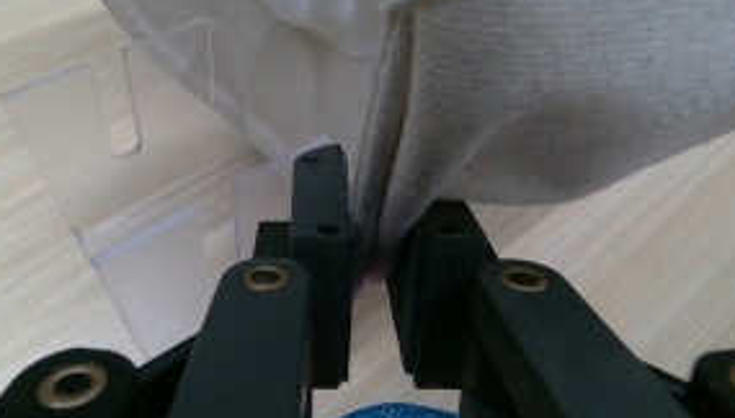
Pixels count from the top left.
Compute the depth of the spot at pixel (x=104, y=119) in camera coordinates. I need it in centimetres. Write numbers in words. seventeen centimetres
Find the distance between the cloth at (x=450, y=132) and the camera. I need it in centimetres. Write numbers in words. eight centimetres
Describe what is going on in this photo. A black two-fingered gripper is closed around, or closing on, a fold of pale grey fabric. To the left are some clear plastic pieces, one with a rounded slot cut into it. A bit of something blue shows at the bottom edge.
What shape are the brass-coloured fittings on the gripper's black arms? Round rings
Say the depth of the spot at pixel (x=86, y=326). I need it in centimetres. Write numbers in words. eighteen centimetres
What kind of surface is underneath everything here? It is a light surface with a wood-grain look.
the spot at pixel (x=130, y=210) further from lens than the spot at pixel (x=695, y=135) yes
